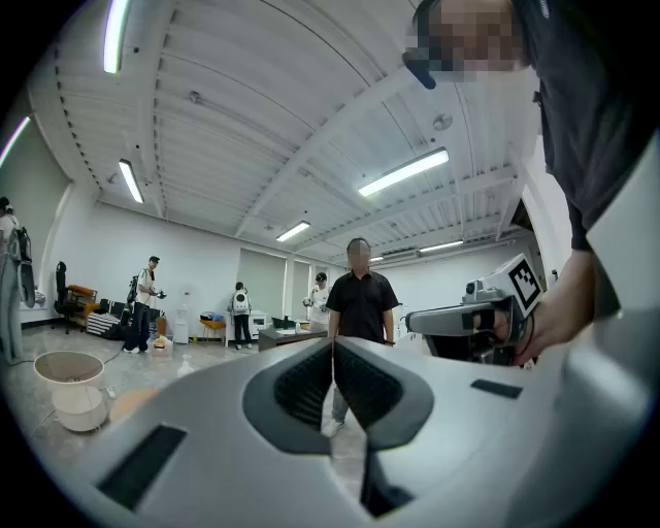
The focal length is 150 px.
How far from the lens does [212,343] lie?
279.3 centimetres

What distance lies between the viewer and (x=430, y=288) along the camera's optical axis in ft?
14.569

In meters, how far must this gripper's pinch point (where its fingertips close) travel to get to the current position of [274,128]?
2.052

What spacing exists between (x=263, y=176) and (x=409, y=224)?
10.517 ft

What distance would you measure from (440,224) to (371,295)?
345.0 cm

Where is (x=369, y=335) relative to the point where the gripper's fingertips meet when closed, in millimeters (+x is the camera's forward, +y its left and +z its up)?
(954, -276, -481)

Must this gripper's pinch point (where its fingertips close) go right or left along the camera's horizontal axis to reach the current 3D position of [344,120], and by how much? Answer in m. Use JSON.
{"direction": "right", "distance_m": 0.120}

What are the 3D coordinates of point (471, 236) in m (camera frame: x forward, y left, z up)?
(3.575, -4.073, 0.763)

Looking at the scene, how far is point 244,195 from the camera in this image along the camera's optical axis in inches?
96.56

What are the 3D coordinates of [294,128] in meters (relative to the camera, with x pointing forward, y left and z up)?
(1.356, 0.396, 1.463)

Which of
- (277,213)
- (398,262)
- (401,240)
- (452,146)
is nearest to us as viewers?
(452,146)

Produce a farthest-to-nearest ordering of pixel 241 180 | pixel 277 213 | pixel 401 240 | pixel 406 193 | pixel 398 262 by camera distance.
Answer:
1. pixel 398 262
2. pixel 401 240
3. pixel 277 213
4. pixel 406 193
5. pixel 241 180

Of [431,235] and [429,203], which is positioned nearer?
[429,203]

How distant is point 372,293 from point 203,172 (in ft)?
9.337

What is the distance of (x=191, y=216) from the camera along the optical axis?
9.443ft

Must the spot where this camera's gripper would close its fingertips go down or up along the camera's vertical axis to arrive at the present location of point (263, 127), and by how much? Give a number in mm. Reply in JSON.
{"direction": "up", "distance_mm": 1537}

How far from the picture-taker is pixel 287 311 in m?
4.614

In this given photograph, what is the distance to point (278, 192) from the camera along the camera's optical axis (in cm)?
244.1

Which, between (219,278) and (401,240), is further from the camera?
(401,240)

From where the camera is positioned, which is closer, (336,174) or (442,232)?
(336,174)

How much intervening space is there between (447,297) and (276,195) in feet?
17.312

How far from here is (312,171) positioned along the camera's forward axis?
2009 mm

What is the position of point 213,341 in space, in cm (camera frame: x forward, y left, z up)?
(293.5, 275.8, -186.5)

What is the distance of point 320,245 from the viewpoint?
16.109 ft

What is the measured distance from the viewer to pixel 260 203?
8.082ft

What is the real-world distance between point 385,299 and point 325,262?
186.21 inches

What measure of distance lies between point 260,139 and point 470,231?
5005 mm
